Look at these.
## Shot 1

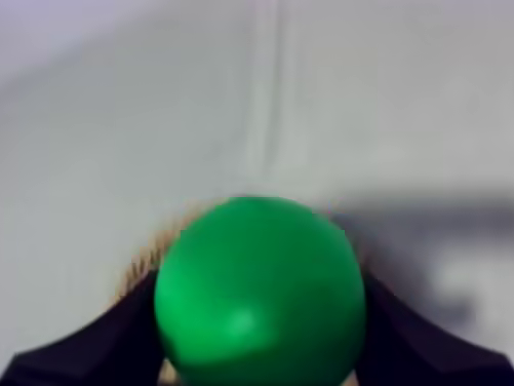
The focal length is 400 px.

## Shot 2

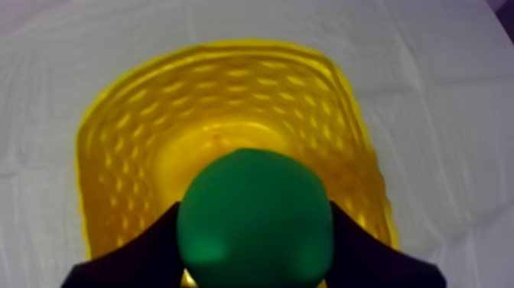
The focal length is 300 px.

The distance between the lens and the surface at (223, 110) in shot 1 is 38 cm.
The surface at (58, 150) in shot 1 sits 49 cm from the camera.
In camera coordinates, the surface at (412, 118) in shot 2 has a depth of 29 cm.
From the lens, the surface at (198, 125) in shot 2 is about 26 cm away.
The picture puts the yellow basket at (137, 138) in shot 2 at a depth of 22 cm.
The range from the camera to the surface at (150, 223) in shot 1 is 39 cm.
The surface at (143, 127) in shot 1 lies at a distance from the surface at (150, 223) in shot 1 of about 11 cm.
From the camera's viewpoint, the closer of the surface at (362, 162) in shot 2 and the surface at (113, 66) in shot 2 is the surface at (362, 162) in shot 2.
